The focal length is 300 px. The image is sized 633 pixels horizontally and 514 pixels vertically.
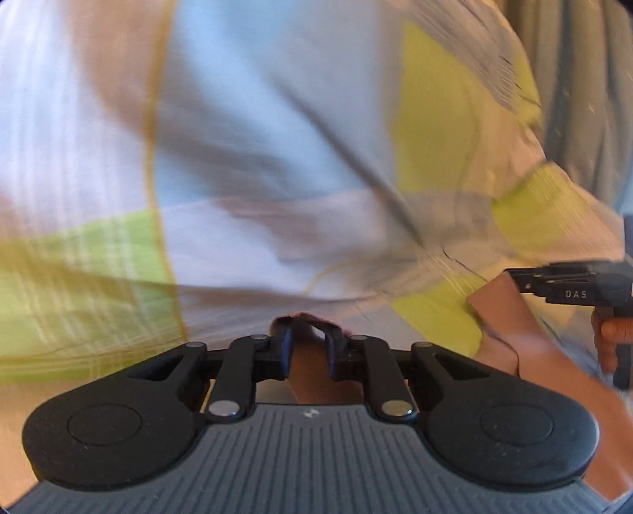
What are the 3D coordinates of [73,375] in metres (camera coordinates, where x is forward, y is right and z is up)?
(0.115, -0.134, -0.070)

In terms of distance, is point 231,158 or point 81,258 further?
point 231,158

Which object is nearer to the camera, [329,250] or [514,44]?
[329,250]

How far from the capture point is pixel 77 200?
0.08 metres

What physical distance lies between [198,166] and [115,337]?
0.09 meters

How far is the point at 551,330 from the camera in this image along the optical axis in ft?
0.83

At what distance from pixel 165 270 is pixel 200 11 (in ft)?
0.35

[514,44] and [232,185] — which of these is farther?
[514,44]

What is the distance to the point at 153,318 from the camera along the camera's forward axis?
0.13 m

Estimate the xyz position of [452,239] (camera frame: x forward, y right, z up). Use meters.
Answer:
(0.369, 0.193, 0.017)

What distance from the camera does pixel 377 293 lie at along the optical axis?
26.0cm

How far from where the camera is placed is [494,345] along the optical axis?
0.22 m

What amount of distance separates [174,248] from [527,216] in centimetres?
52.3

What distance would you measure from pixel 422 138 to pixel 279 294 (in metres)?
0.17

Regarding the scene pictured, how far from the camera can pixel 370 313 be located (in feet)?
0.78

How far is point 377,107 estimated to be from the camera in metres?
0.17

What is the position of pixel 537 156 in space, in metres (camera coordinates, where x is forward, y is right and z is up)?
(0.400, 0.416, 0.175)

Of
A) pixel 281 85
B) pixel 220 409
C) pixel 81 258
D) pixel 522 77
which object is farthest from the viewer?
pixel 522 77

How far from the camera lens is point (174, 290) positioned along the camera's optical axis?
4.82 inches

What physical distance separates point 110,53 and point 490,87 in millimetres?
391

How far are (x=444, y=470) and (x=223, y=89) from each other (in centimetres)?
13.4

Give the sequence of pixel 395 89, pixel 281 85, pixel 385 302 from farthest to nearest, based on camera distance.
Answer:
pixel 385 302, pixel 395 89, pixel 281 85

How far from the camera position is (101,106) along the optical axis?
73mm
